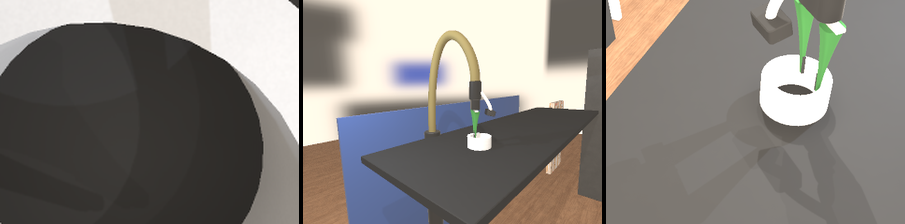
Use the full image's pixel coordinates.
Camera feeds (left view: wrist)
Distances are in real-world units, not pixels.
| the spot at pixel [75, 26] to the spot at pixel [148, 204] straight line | 5.1cm. |
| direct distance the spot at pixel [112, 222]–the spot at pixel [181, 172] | 2.4cm. |
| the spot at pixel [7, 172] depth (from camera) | 14.2cm. |
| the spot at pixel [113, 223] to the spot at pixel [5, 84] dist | 4.7cm. |
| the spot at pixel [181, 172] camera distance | 14.2cm. |
